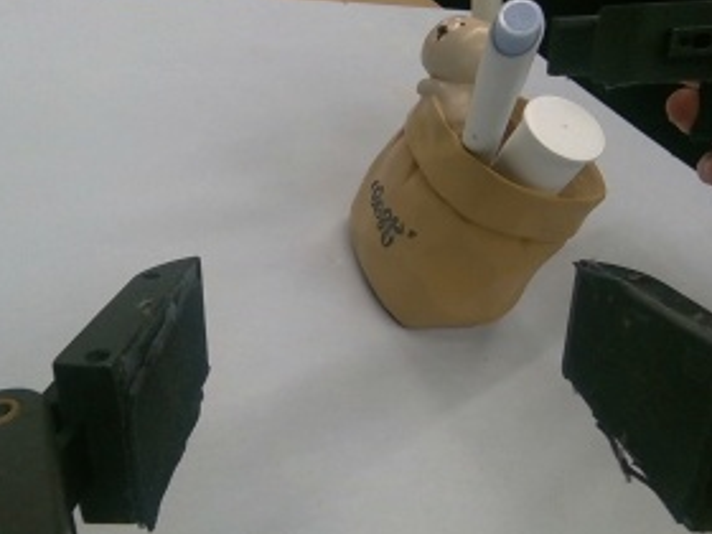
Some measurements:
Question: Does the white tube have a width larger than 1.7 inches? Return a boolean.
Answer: False

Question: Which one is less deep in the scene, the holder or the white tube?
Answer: white tube

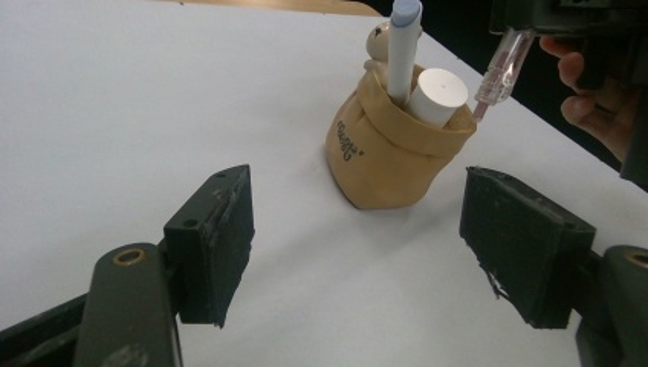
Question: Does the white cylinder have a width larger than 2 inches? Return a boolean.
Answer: False

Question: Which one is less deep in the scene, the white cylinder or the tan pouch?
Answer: white cylinder

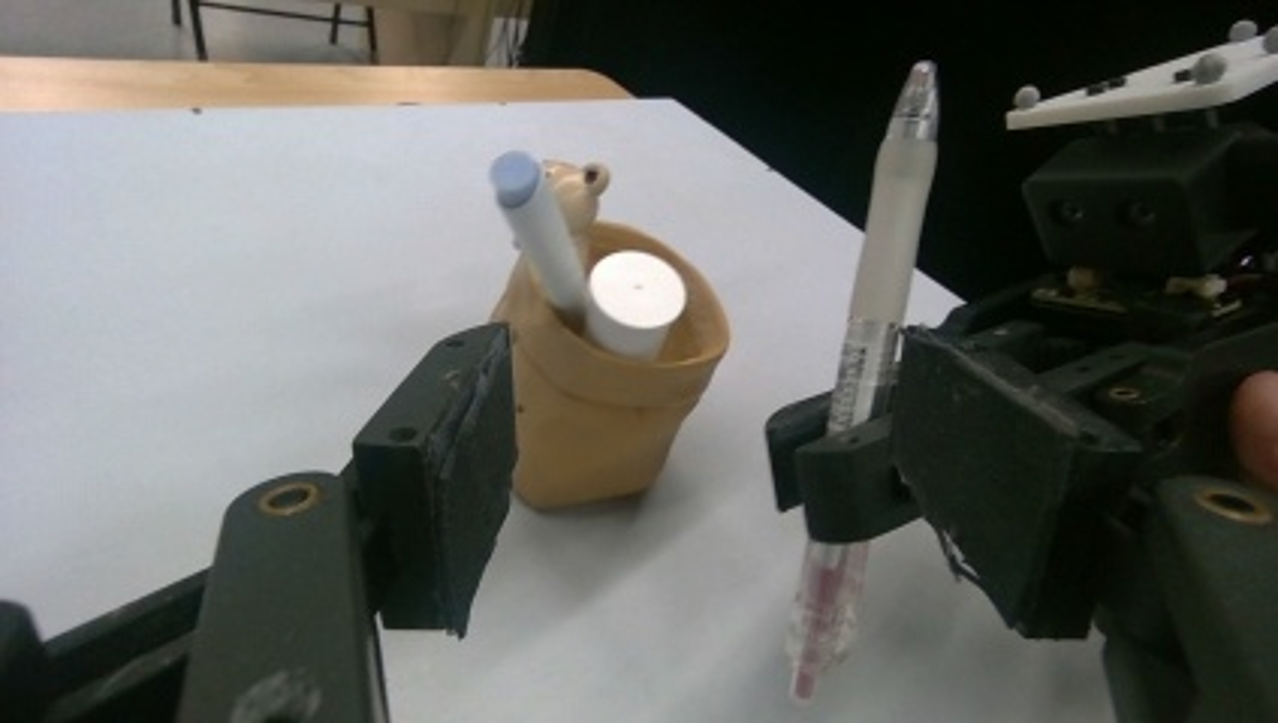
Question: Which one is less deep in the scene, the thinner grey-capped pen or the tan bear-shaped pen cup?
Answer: thinner grey-capped pen

